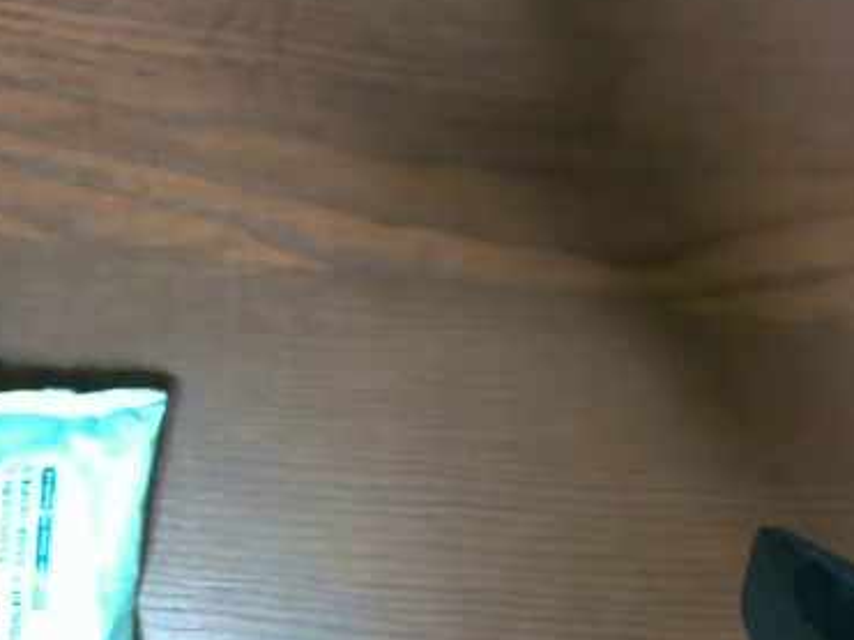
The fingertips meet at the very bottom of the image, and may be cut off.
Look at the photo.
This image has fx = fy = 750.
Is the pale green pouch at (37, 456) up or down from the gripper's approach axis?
down
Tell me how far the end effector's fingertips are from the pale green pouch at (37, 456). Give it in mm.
193
